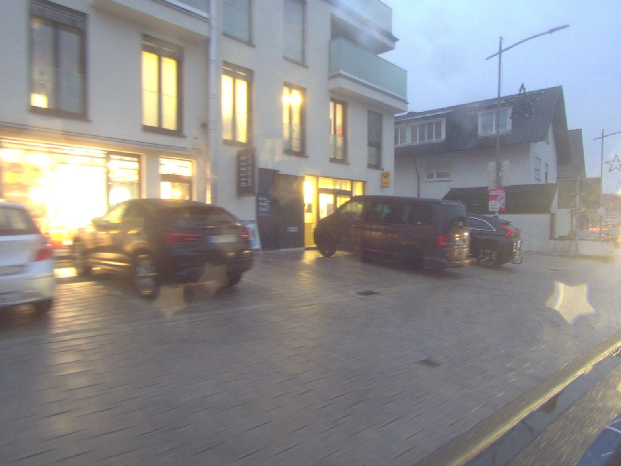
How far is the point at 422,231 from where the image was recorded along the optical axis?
10369 millimetres

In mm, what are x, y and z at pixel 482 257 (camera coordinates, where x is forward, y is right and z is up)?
(13277, 5614, -786)

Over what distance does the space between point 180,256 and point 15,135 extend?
5.52 m

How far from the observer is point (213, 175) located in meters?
11.3

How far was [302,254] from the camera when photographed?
12.5 metres

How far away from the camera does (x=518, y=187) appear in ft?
80.9

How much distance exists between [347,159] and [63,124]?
1053 cm

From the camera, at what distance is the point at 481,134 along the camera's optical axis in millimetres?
26659

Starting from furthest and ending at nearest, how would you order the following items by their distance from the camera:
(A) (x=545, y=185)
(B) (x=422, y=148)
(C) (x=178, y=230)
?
(B) (x=422, y=148)
(A) (x=545, y=185)
(C) (x=178, y=230)

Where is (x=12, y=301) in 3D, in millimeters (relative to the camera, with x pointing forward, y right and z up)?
(4327, -3301, -729)

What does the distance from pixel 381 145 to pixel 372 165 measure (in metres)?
1.40

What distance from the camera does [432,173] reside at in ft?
94.9

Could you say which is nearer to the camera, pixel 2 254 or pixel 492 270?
pixel 2 254

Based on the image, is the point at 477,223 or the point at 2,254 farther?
the point at 477,223

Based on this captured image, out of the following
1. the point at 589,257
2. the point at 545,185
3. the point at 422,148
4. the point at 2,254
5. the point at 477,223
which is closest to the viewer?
the point at 2,254

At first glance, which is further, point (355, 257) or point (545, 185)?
point (545, 185)

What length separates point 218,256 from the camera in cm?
619

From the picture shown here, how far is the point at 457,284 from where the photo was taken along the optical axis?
9298 millimetres

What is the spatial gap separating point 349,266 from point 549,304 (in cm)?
458

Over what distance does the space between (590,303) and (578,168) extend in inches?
1475

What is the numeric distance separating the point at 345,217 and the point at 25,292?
29.2 ft

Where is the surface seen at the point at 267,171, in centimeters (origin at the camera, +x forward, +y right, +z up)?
(1358, -147, 202)

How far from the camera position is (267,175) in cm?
1362
